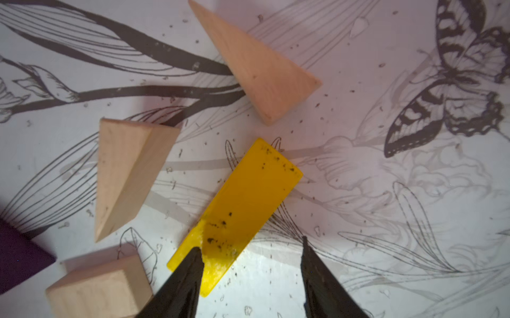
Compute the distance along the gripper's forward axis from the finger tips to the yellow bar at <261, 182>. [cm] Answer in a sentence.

Along the gripper's pointing direction, the yellow bar at <261, 182> lies ahead of the fingertips by 1.7 cm.

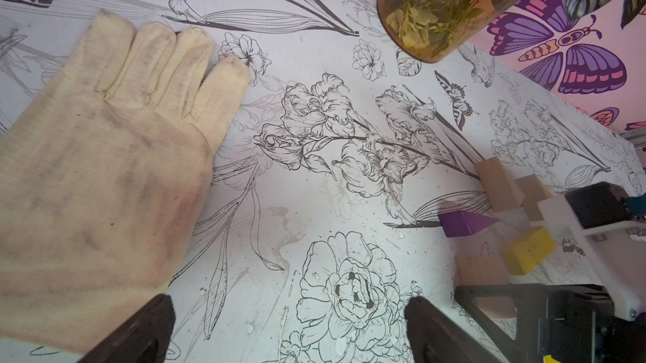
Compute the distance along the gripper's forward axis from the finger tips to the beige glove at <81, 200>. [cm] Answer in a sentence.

Along the gripper's pointing direction, the beige glove at <81, 200> lies ahead of the fingertips by 7.9 cm.

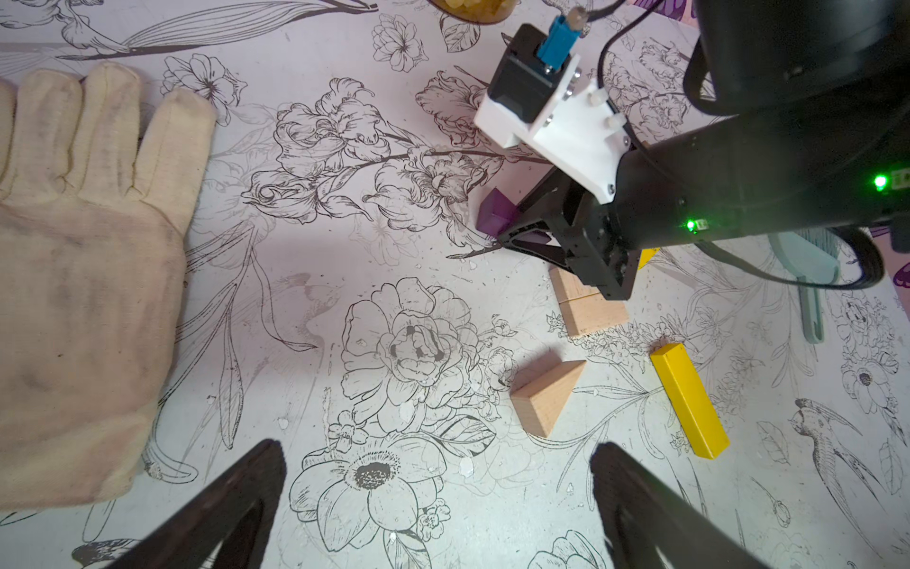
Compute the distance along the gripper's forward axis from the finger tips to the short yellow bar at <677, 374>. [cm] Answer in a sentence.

Along the gripper's pointing direction, the short yellow bar at <677, 374> lies ahead of the fingertips by 16.0 cm.

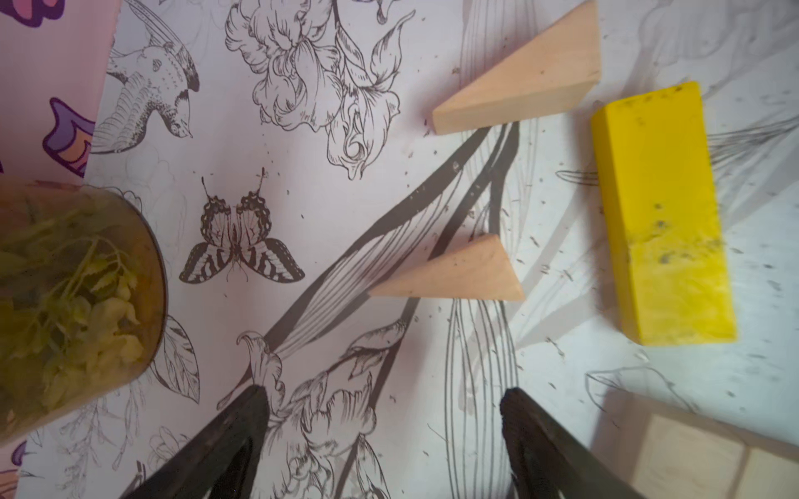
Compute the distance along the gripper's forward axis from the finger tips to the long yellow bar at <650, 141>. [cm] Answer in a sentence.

Along the gripper's pointing direction, the long yellow bar at <650, 141> lies ahead of the fingertips by 4.9 cm.

